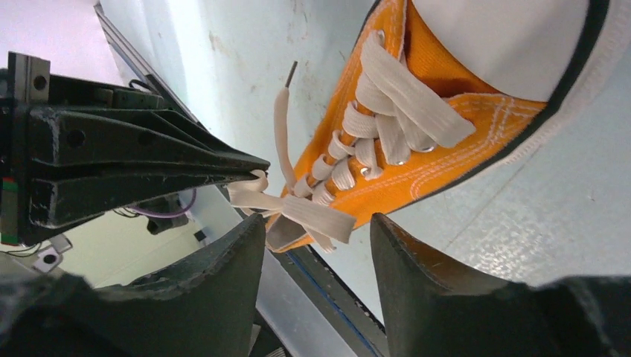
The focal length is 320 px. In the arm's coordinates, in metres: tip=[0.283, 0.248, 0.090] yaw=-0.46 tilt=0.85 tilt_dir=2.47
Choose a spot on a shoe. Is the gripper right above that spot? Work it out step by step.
Shoe: pixel (421, 126)
Spot straight below the gripper: (316, 217)
Offset right in the image ≈ 0.029 m
Offset up in the image ≈ 0.052 m
Image right, in the arm's axes = (cos(yaw), sin(yaw)) = (cos(-0.46), sin(-0.46)) = (0.896, -0.444)
Image up, in the arm's axes = (-sin(yaw), cos(yaw)) = (0.444, 0.896)
Move = offset right * image right + offset up * image up = 0.029 * (0.896, -0.444) + 0.052 * (0.444, 0.896) = (0.049, 0.034) m
Goal = tip + move = (0.283, 0.248) + (0.049, 0.034) = (0.332, 0.282) m
Distance to move = sqrt(0.049^2 + 0.034^2) = 0.060 m
Lined up (within 0.02 m)? 0.060 >= 0.02, so no
